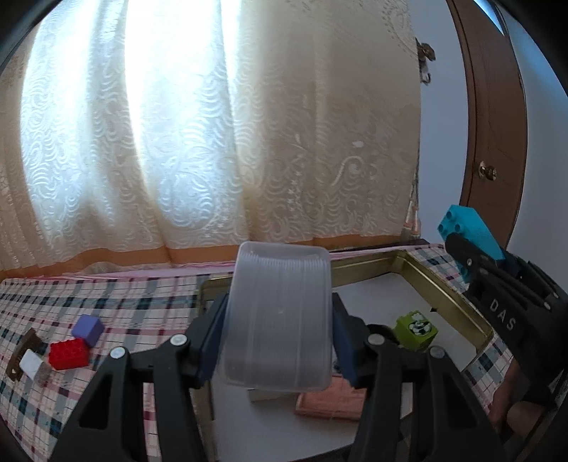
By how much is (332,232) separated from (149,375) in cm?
35.0

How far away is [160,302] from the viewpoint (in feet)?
0.86

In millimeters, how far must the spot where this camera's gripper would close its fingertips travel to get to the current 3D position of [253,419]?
111

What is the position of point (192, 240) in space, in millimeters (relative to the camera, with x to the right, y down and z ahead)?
(-135, -4, 326)

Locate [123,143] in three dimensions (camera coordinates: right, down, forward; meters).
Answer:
(-0.211, -0.136, 0.218)

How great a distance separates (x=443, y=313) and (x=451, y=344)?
0.05m

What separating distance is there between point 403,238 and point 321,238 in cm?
20.7

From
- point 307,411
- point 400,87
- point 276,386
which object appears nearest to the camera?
point 276,386

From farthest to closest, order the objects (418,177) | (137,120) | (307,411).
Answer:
1. (418,177)
2. (137,120)
3. (307,411)

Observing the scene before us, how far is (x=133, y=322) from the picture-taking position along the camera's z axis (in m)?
0.22

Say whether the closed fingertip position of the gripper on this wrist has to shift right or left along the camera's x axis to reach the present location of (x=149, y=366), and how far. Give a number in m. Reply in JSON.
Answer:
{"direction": "left", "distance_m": 0.048}

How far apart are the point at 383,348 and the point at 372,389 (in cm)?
2.0

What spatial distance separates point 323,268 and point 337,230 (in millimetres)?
269

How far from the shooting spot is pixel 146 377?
6.0cm

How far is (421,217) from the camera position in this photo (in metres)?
0.47

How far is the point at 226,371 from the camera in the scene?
0.272ft

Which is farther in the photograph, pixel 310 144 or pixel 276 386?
pixel 310 144

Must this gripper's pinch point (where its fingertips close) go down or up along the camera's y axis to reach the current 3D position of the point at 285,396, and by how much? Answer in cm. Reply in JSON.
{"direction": "down", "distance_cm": 9.7}

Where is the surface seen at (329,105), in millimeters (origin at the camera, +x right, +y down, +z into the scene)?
(73, -195, 256)

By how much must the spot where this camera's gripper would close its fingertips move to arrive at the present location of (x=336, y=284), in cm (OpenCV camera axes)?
(8.0, 2.2, 15.3)

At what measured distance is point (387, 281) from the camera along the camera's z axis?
28.7 centimetres

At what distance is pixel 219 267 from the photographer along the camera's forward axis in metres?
0.34

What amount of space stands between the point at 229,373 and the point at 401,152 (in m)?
0.40

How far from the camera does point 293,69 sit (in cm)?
22.4

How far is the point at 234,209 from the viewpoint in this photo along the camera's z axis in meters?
0.31

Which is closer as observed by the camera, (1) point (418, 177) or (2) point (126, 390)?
(2) point (126, 390)

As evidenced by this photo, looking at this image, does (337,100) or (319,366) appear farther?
(337,100)
